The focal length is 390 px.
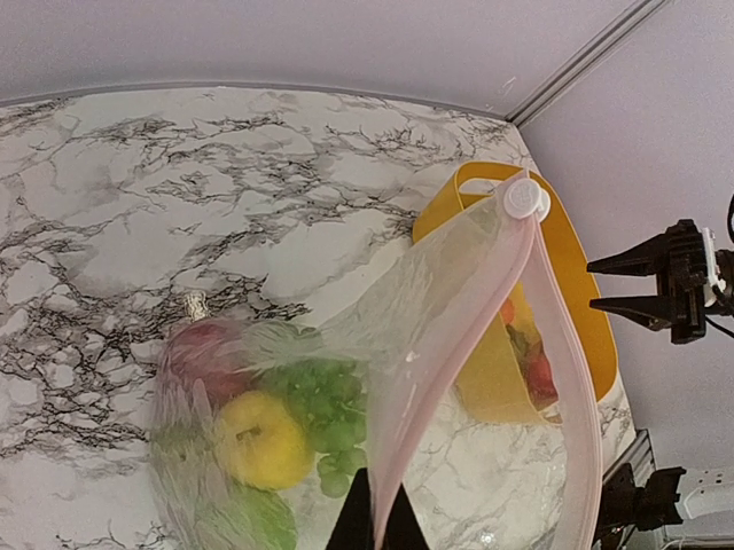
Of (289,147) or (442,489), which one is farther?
(289,147)

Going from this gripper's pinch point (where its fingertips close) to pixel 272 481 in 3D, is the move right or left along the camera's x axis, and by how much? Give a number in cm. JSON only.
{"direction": "left", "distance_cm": 7.3}

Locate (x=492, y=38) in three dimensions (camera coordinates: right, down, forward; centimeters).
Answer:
(19.5, -40.3, 53.2)

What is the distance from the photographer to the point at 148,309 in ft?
1.046

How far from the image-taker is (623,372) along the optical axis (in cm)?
65.8

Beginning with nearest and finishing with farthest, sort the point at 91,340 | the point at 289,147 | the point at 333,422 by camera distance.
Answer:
the point at 333,422 → the point at 91,340 → the point at 289,147

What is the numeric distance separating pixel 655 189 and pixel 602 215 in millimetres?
125

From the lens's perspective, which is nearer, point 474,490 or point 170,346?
point 170,346

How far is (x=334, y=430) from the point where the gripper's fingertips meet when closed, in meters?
0.166

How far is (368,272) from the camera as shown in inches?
17.52

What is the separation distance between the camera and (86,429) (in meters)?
0.255

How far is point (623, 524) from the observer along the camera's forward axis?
0.433m

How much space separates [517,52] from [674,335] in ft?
1.813

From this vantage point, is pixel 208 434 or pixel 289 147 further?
pixel 289 147

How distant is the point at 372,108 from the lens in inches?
21.89

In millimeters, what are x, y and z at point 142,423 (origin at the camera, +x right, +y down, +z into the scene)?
(-202, 123, 281)

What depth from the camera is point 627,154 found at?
0.595 m

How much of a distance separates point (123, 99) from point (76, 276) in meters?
0.236

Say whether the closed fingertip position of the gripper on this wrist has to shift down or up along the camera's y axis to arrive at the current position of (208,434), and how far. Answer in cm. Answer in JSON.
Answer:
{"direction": "down", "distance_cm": 6.7}

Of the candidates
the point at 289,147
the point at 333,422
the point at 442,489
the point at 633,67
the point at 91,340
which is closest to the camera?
the point at 333,422

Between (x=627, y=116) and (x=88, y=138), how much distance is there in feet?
2.795

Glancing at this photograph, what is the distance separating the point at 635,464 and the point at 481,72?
79.4cm

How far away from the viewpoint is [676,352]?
1.846 ft

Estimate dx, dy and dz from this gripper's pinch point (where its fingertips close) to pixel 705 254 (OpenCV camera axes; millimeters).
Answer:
(210, -71, 91)

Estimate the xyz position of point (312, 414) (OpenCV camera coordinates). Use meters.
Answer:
(-0.043, 0.091, 0.255)

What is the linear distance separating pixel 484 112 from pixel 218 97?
1.740 feet

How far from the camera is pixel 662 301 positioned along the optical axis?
256 millimetres
